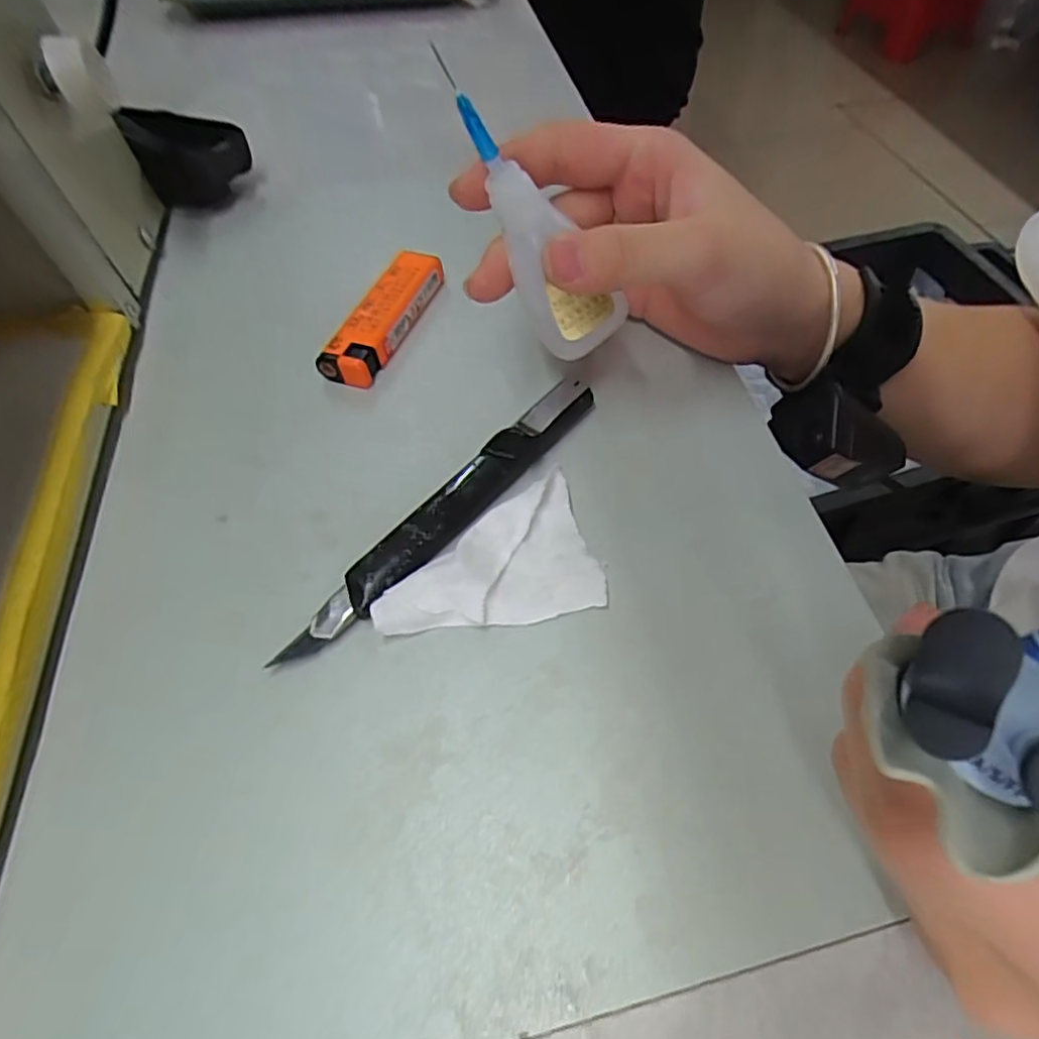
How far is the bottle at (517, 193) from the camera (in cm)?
20.7
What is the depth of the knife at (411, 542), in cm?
21.7
